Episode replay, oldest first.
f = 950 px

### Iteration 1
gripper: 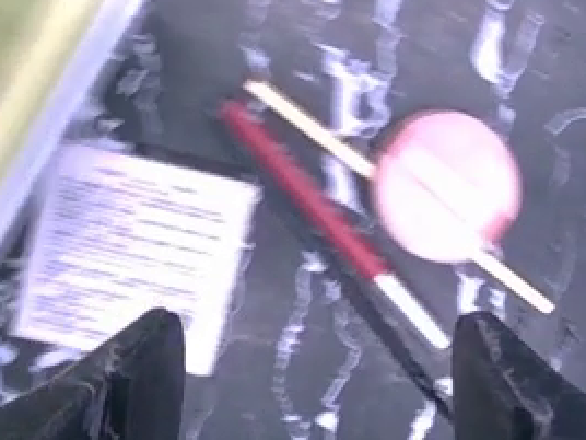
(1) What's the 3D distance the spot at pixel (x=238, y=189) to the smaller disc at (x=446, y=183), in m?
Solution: 0.081 metres.
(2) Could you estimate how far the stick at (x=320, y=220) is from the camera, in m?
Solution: 0.377 metres.
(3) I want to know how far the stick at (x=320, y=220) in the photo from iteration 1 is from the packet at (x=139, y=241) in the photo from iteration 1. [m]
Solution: 0.072 metres.

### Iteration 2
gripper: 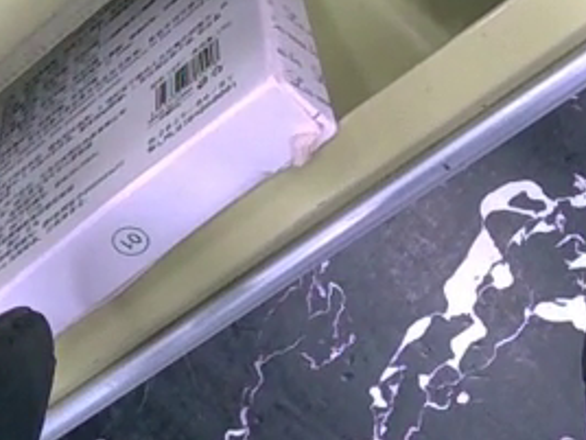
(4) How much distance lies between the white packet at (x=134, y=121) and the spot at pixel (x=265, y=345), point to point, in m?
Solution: 0.170 metres.
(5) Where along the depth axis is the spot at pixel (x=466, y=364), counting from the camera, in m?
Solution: 0.305 metres.
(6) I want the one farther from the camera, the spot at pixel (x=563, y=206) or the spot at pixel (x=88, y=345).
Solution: The spot at pixel (x=563, y=206).

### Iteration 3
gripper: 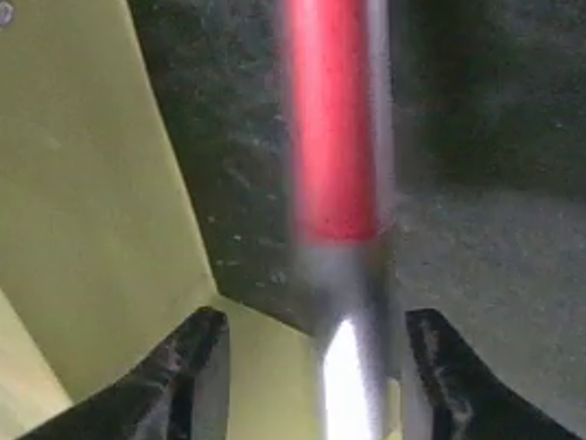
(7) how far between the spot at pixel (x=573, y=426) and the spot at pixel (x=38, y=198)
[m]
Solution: 0.124 metres.
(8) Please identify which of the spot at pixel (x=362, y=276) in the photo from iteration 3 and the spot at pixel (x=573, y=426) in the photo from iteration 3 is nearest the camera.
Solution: The spot at pixel (x=362, y=276) in the photo from iteration 3.
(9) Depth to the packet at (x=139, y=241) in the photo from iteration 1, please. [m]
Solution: 0.378 metres.
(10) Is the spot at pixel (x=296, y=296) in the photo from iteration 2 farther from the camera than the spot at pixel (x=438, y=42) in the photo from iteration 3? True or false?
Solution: True.
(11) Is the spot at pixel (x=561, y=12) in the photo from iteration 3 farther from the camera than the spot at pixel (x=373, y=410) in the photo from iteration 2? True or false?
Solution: False.
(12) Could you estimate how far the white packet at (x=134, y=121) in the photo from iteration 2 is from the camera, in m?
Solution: 0.167 metres.
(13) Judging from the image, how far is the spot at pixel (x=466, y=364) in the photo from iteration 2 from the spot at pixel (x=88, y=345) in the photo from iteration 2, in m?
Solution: 0.159 metres.
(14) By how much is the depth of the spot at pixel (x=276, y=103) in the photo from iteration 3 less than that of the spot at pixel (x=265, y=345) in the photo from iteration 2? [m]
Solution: 0.137 metres.
